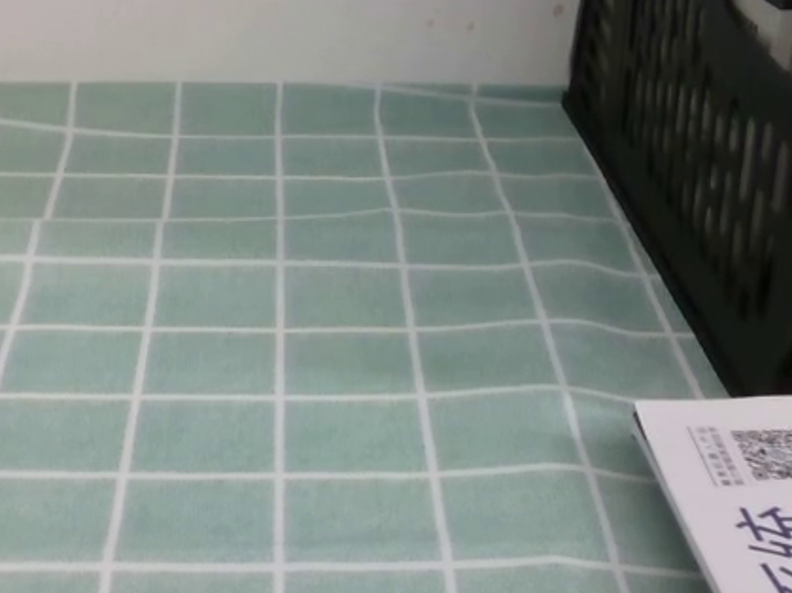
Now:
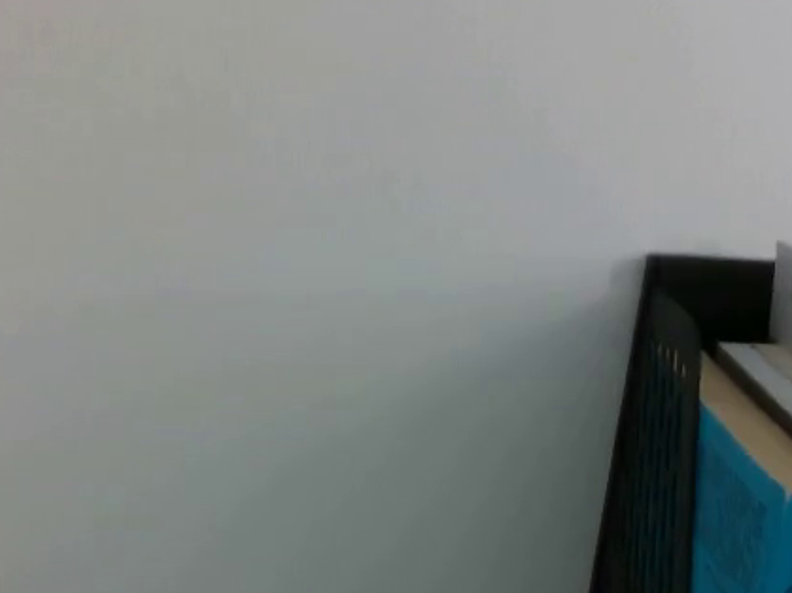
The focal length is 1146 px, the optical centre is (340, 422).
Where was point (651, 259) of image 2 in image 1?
out of view
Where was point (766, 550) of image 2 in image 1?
out of view
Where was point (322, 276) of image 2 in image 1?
out of view
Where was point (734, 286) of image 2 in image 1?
out of view
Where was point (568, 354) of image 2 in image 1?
out of view
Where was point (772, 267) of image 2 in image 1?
out of view
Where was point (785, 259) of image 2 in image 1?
out of view
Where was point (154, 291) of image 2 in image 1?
out of view
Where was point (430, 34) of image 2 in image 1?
out of view
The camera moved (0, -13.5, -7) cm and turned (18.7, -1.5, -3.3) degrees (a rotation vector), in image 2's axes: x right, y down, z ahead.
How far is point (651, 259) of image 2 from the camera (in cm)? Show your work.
In image 1: out of view, so can't triangulate
Depth by eye ≈ 57.0 cm
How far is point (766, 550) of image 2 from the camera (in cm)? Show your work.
In image 1: out of view, so can't triangulate
Depth by eye ≈ 42.6 cm
